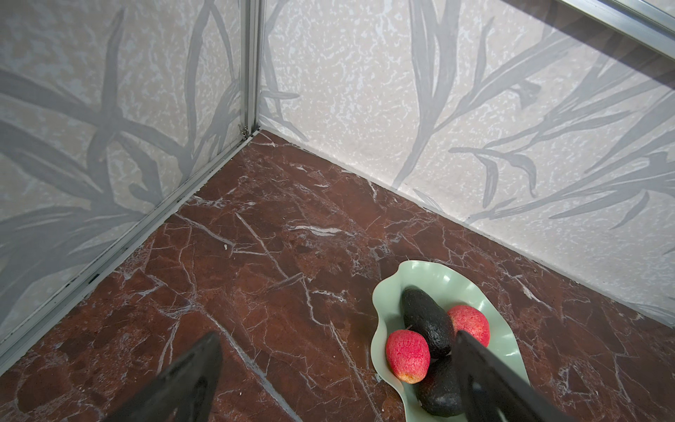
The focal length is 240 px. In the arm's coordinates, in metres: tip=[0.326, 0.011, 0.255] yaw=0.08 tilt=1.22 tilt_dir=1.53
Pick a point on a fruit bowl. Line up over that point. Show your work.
Fruit bowl: at (451, 289)
Spot straight below the gripper: (267, 407)
Gap right in the picture: about 0.266 m
Gap up in the picture: about 0.143 m
Picture right, in the arm's axes = (cos(yaw), sin(yaw)) = (cos(0.08), sin(0.08)) = (0.997, 0.080)
Picture up, in the arm's axes = (-sin(yaw), cos(yaw)) = (-0.080, 0.997)
Move = gap right * picture right + gap up * picture up = 0.266 * (0.997, 0.080) + 0.143 * (-0.080, 0.997) = (0.254, 0.164) m
Goal = tip + move = (0.326, 0.011) + (0.254, 0.164) = (0.580, 0.175) m
Length of the move = sqrt(0.254^2 + 0.164^2) = 0.302 m
Lined up before the move (within 0.02 m)? 0.302 >= 0.02, so no
